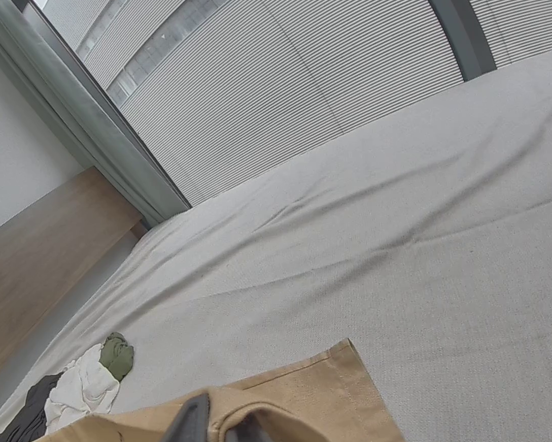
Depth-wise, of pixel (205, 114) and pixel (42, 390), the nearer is pixel (42, 390).
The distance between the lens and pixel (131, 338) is 45 centimetres.
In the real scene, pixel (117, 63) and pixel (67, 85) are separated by 25 centimetres, point to point.
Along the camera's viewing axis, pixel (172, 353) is 35 centimetres out.
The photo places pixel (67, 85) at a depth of 89 centimetres.
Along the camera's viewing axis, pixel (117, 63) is 99 centimetres out.
